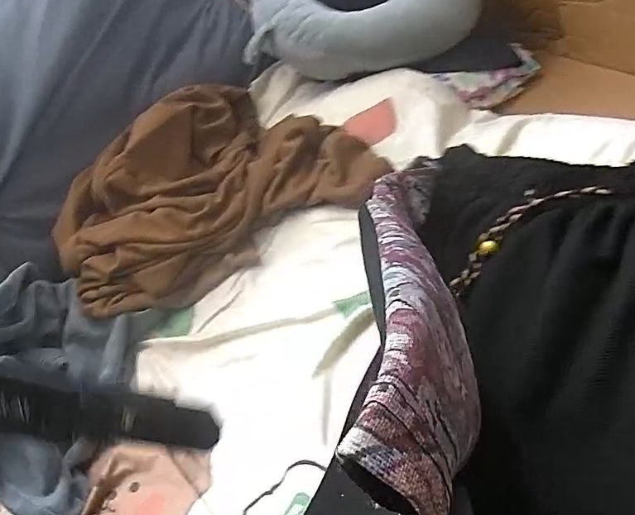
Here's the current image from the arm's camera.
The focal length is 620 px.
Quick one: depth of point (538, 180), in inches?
18.6 in
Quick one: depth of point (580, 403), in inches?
12.7 in
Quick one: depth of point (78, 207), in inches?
27.5 in
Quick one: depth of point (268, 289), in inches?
23.2 in
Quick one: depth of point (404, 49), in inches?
26.4 in
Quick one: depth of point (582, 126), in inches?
21.4 in
